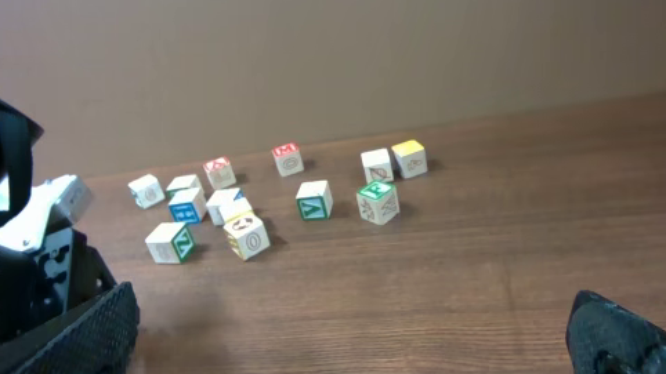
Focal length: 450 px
- Tell me how much farther the gripper must advance to line up with the pale cube @ <248, 232>. Round it. Spell it out.
- Twenty-eight centimetres
- what's the forward distance to the football cube @ <376, 196> from the fingertips along the gripper's pointing direction
Round it. Spell it out.
- Thirty centimetres
- How far does the hand need to go straight ahead to be even with the green-faced cube @ <170, 243>? Round it. Spell it out.
- Twenty-eight centimetres
